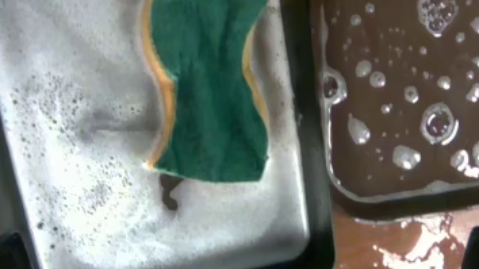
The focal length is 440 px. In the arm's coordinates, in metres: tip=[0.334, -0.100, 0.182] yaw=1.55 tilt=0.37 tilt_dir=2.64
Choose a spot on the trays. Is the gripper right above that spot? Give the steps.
Trays: at (412, 199)
Spot straight below the gripper: (198, 117)
Error right in the picture ≈ 0.155 m
Error up in the picture ≈ -0.067 m
Picture right, in the arm's axes = (cos(yaw), sin(yaw)) = (cos(1.55), sin(1.55)) = (0.021, 1.000)
Picture up, in the arm's axes = (-sin(yaw), cos(yaw)) = (-1.000, 0.021)
Move = error right × picture right + error up × picture up = 0.155 × (0.021, 1.000) + (-0.067) × (-1.000, 0.021) = (0.070, 0.154) m
Target = tip + move = (0.334, -0.100) + (0.070, 0.154) = (0.404, 0.054) m
Length of the move = √(0.070² + 0.154²) = 0.169 m
Lined up (within 0.02 m)? 0.169 ≥ 0.02, so no
